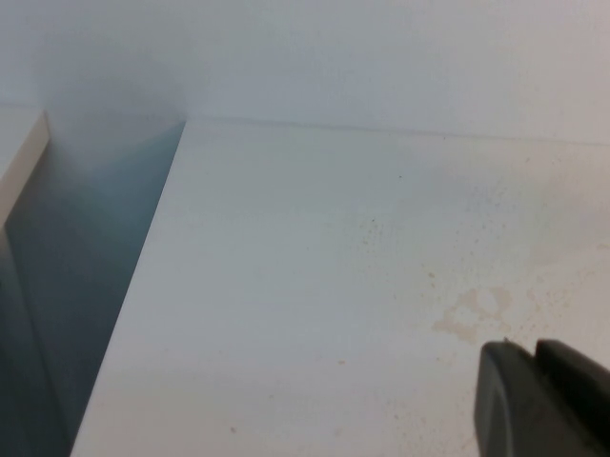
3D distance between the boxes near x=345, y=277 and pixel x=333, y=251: No boxes in this image
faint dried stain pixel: x=473, y=314
